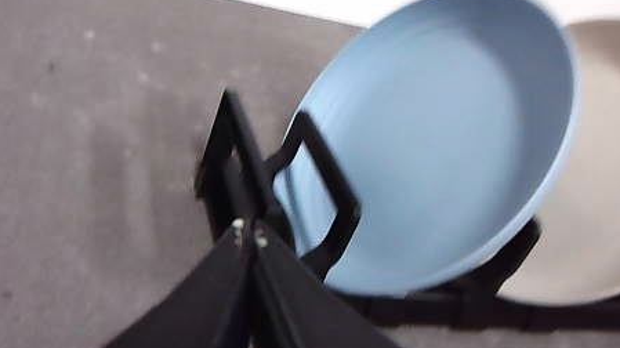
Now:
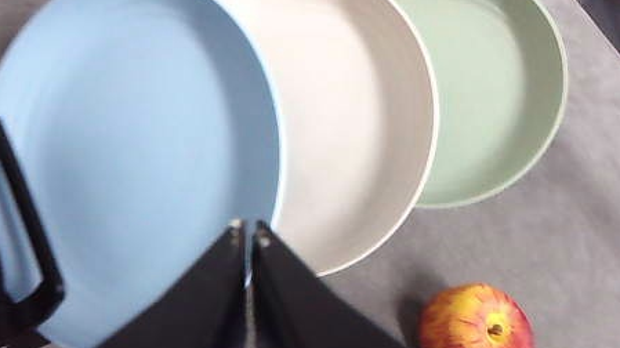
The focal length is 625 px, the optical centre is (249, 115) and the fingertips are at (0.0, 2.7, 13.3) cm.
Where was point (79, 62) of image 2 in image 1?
[375, 85]
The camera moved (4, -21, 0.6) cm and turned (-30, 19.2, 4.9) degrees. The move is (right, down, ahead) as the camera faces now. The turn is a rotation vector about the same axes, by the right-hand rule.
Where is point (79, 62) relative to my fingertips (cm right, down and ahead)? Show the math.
In image 1: (375, 85)
Lens distortion: small
With the camera's turn undone = (375, 85) rotated by (30, -19.2, -4.9) degrees = (142, -291)
Parallax in y = -291 - 62 = -353 px
Pixels from centre = -291 - 115 = -406 px
Depth = (focal length * move down - pixels from centre * move ahead) / parallax = (625 * (-21) - (-406) * 0.6) / (-353) = (-13125 - (-243.6)) / (-353) = -12881.4 / (-353) = 36.5 cm
Right of the camera = (x - centre x) * depth / focal length = (79 - 249) * 36.5 / 625 = -9.9 cm
Down from the camera = (y - centre y) * depth / focal length = (62 - 115) * 36.5 / 625 = -3.1 cm
From the fingertips = (right, down, depth) - fingertips = (-9.9, -3.1, 36.5) - (0.0, 2.7, 13.3) = (-9.9, -5.8, 23.2) cm
Between the fingers? no
